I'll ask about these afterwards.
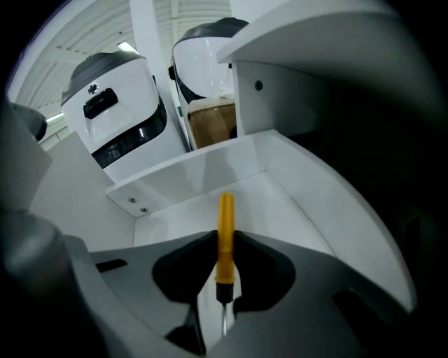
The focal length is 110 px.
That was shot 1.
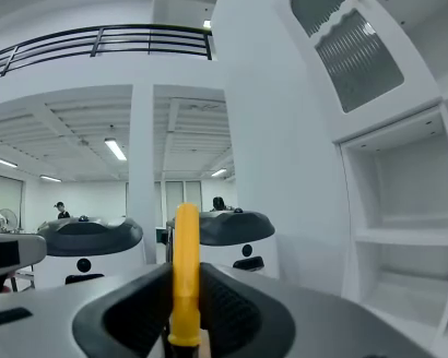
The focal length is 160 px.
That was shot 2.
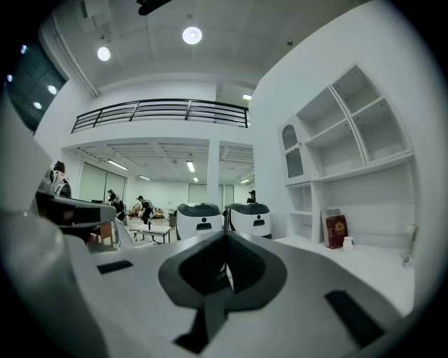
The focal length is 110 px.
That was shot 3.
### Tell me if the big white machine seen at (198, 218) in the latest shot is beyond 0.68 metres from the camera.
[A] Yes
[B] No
A

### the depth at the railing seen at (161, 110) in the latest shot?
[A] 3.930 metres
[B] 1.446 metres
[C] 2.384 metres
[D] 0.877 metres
C

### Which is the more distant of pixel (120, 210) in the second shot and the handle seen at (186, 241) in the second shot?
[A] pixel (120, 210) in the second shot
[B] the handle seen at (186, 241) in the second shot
A

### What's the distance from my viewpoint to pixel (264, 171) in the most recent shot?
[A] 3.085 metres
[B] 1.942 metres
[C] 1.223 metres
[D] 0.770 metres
B

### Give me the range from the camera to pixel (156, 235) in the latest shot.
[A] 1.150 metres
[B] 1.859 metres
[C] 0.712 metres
B

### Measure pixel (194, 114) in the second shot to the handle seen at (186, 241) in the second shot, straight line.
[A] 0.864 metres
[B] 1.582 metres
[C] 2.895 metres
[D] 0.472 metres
C

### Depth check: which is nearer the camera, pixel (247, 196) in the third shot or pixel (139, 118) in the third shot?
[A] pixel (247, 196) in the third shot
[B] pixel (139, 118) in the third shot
B

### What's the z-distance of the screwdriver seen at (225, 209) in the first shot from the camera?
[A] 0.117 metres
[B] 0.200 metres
A

